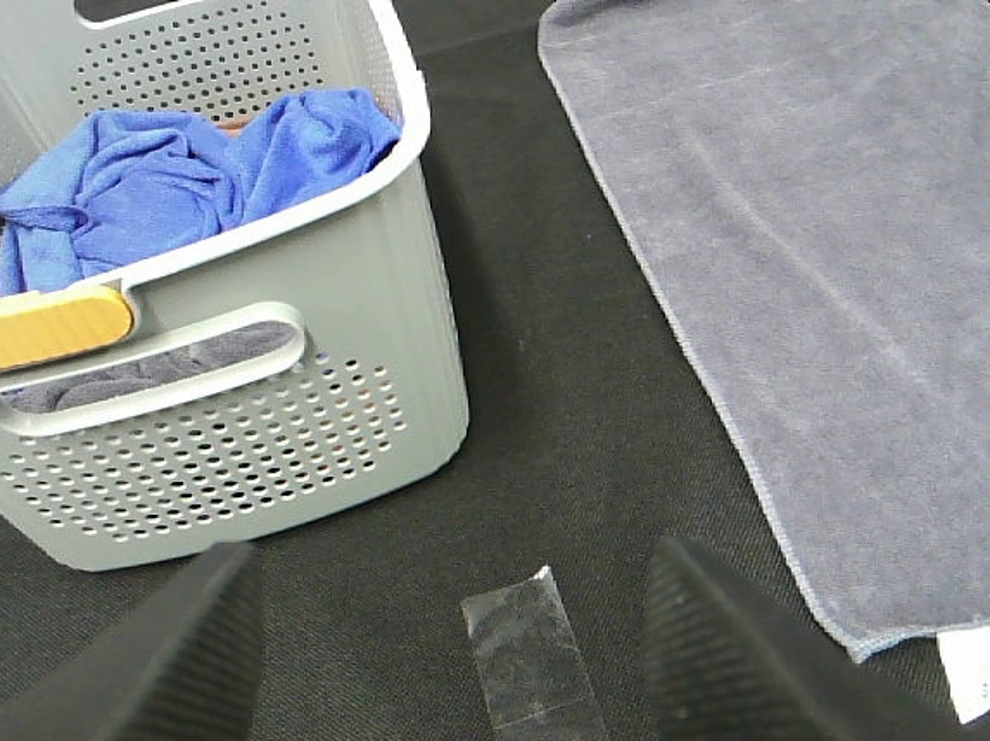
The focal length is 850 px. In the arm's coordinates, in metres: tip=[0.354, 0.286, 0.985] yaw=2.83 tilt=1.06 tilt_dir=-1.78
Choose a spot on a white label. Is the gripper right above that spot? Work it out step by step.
White label: at (975, 655)
Where the gripper would land: below the picture
Gap right in the picture: about 0.171 m
Gap up in the picture: about 0.077 m
Picture right, in the arm's axes = (cos(yaw), sin(yaw)) = (cos(2.83), sin(2.83)) = (-0.952, 0.307)
Picture up, in the arm's axes = (-sin(yaw), cos(yaw)) = (-0.307, -0.952)
Move = gap right * picture right + gap up * picture up = 0.171 * (-0.952, 0.307) + 0.077 * (-0.307, -0.952) = (-0.186, -0.021) m
New position = tip + move = (0.354, 0.286) + (-0.186, -0.021) = (0.168, 0.265) m
Length of the move = sqrt((-0.186)^2 + (-0.021)^2) = 0.187 m
Lined up (within 0.02 m)? 0.187 >= 0.02, so no
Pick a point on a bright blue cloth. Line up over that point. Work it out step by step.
Bright blue cloth: at (137, 185)
Where the gripper would land: below the picture
Gap right in the picture: about -0.212 m
Gap up in the picture: about 0.351 m
Picture right, in the arm's axes = (cos(yaw), sin(yaw)) = (cos(2.83), sin(2.83)) = (-0.952, 0.307)
Picture up, in the arm's axes = (-sin(yaw), cos(yaw)) = (-0.307, -0.952)
Move = gap right * picture right + gap up * picture up = -0.212 * (-0.952, 0.307) + 0.351 * (-0.307, -0.952) = (0.094, -0.399) m
New position = tip + move = (0.354, 0.286) + (0.094, -0.399) = (0.448, -0.113) m
Length of the move = sqrt(0.094^2 + (-0.399)^2) = 0.410 m
Lined up to begin with (within 0.02 m)? 0.410 >= 0.02, so no
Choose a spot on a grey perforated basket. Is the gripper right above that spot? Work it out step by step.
Grey perforated basket: at (256, 448)
Where the gripper would land: below the picture
Gap right in the picture: about -0.112 m
Gap up in the picture: about 0.157 m
Picture right, in the arm's axes = (cos(yaw), sin(yaw)) = (cos(2.83), sin(2.83)) = (-0.952, 0.307)
Picture up, in the arm's axes = (-sin(yaw), cos(yaw)) = (-0.307, -0.952)
Move = gap right * picture right + gap up * picture up = -0.112 * (-0.952, 0.307) + 0.157 * (-0.307, -0.952) = (0.058, -0.184) m
New position = tip + move = (0.354, 0.286) + (0.058, -0.184) = (0.412, 0.102) m
Length of the move = sqrt(0.058^2 + (-0.184)^2) = 0.193 m
Lined up (within 0.02 m)? 0.193 >= 0.02, so no
